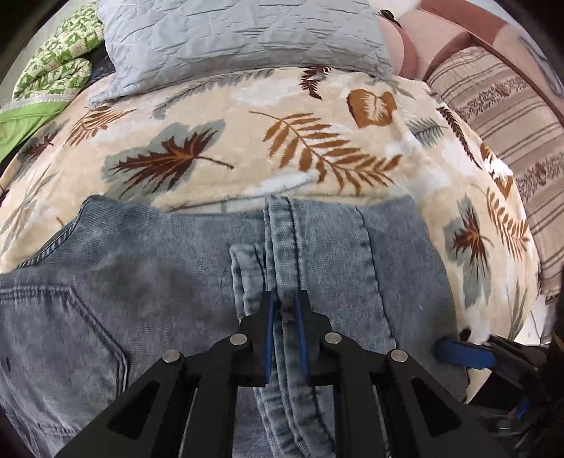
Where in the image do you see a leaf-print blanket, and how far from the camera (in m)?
[282,147], 0.211 m

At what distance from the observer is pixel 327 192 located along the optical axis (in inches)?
7.11

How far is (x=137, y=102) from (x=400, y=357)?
16.96 inches

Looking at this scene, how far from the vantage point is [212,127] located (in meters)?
0.22

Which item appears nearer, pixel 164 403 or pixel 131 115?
pixel 164 403

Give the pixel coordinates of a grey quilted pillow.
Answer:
(239, 38)

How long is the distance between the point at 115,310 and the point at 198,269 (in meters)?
0.06

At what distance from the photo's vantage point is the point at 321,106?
26.5cm

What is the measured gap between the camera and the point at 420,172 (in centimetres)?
19.5

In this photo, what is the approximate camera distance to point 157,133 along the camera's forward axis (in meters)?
0.21

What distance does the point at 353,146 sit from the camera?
231mm

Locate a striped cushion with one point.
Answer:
[511, 116]

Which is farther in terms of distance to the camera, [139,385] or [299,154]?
[299,154]

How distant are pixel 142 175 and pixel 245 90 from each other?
20.5cm

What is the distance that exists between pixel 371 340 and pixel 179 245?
0.435ft

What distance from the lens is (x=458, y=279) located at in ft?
0.53

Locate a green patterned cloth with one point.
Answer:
[53,63]

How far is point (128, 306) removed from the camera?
103 mm

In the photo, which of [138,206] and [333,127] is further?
[333,127]

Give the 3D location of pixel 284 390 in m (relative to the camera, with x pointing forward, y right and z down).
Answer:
(0.098, 0.002, 0.081)

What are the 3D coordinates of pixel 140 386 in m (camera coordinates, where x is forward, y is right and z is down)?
(0.048, -0.046, 0.047)
